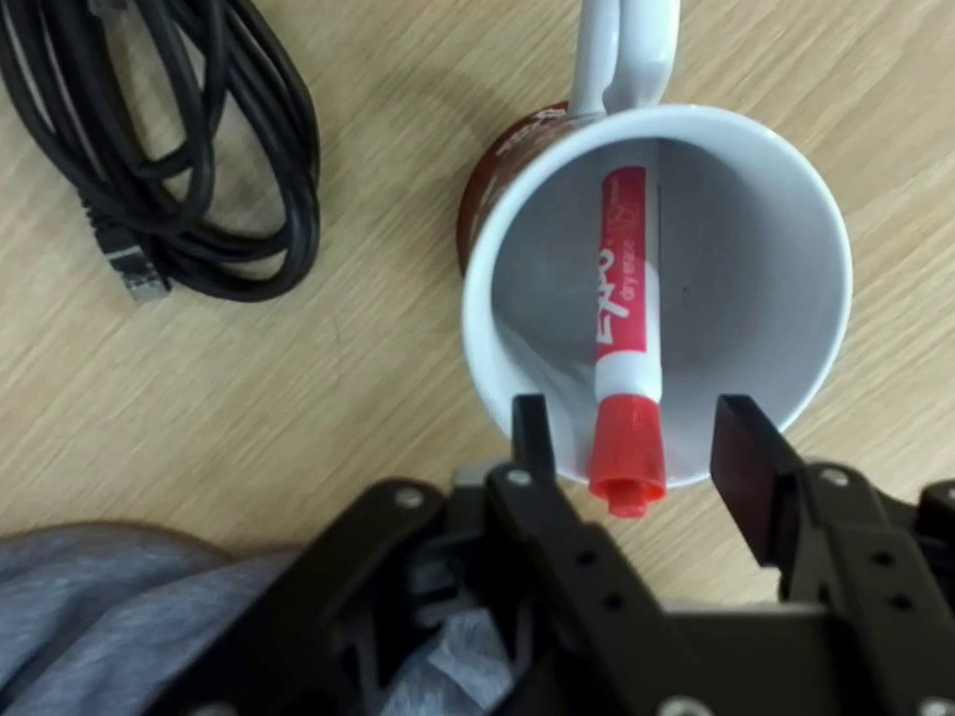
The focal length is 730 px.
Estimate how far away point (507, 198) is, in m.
0.154
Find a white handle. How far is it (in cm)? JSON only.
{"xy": [641, 60], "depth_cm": 15.5}
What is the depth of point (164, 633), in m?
0.241
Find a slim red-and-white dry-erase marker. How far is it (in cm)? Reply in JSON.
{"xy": [627, 290], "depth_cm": 18.2}
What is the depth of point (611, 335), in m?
0.179
